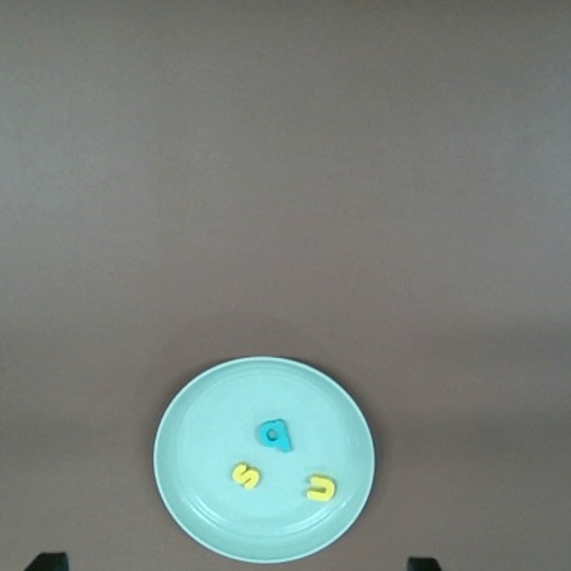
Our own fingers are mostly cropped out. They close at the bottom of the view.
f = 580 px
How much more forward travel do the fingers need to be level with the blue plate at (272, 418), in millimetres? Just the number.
363
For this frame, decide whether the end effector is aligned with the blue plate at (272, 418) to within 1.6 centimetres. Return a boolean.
False
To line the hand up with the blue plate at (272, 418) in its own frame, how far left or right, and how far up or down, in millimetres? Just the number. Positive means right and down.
[6, 35]
